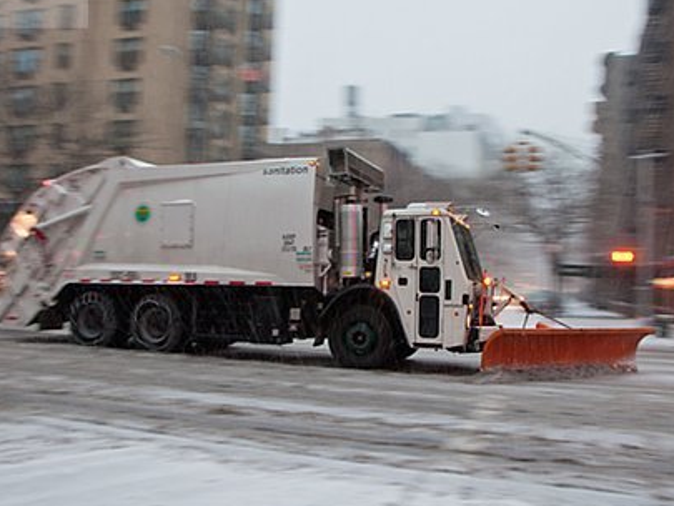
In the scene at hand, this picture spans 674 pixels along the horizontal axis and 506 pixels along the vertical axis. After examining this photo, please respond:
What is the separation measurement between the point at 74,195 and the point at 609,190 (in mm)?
35150

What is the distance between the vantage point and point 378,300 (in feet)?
38.0

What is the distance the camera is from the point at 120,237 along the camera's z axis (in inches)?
533

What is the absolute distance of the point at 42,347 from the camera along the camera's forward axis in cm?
1365

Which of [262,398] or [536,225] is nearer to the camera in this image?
[262,398]

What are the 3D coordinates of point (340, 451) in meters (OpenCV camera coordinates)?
(0.03, 1.62, 6.24)

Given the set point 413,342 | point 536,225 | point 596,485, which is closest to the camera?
point 596,485

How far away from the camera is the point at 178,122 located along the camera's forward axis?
1813 inches

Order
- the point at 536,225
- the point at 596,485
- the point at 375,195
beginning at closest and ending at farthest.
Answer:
the point at 596,485 < the point at 375,195 < the point at 536,225

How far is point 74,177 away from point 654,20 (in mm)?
35423

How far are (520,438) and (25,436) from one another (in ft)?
14.0

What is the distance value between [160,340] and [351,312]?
142 inches

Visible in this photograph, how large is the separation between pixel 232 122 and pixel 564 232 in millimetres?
25601

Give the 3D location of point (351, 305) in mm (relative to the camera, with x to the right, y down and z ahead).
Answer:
(233, 815, 11870)

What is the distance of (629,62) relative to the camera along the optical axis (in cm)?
5601

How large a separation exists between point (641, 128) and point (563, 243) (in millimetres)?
6440

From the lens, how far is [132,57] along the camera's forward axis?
44.3 m

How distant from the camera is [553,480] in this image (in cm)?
546

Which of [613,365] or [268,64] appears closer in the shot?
[613,365]

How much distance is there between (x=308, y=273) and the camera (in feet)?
38.9

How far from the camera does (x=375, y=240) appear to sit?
40.2ft

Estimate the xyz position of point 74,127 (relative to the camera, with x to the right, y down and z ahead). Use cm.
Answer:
(-1200, -574, 3463)

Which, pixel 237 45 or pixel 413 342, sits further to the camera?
pixel 237 45
